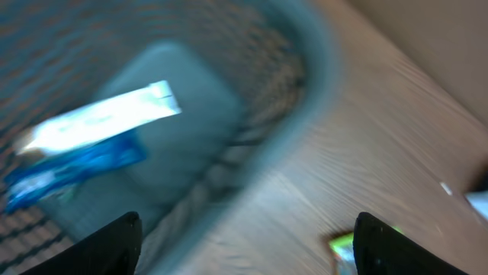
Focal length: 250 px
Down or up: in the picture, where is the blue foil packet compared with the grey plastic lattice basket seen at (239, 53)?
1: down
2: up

1

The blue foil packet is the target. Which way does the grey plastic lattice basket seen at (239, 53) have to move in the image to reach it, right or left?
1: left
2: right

1

